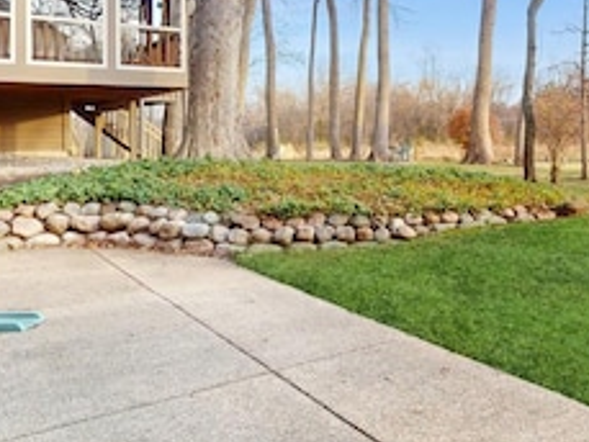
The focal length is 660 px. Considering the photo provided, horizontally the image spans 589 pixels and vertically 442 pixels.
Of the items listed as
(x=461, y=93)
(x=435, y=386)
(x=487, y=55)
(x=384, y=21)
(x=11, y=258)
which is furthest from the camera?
(x=461, y=93)

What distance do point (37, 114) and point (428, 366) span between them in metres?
12.3

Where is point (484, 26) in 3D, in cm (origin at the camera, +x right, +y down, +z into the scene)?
(492, -497, 1574)

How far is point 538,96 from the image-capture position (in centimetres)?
1136

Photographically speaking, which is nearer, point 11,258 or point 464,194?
point 11,258

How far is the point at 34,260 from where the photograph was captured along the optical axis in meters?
6.00

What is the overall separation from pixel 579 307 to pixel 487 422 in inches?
71.7

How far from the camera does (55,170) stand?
9335 mm

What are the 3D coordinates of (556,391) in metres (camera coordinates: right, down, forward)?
(1.20, 0.77, 2.90)

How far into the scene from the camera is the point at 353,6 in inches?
874

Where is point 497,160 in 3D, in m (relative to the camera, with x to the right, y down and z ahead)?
(5.60, -1.64, 17.08)

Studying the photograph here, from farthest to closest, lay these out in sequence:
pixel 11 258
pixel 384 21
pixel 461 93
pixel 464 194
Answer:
pixel 461 93 → pixel 384 21 → pixel 464 194 → pixel 11 258

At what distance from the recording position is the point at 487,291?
4.57 m

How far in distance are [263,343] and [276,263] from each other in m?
1.91

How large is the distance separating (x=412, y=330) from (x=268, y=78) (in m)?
18.6

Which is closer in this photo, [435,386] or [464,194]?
[435,386]

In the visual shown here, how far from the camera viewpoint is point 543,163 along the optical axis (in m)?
15.3

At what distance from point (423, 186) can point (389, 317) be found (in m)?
3.70

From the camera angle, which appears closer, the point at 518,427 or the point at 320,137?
the point at 518,427

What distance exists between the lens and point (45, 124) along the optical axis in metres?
14.0

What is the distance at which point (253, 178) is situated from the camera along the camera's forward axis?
24.7 ft

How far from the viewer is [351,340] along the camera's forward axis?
12.3 feet

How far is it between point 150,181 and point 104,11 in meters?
5.60
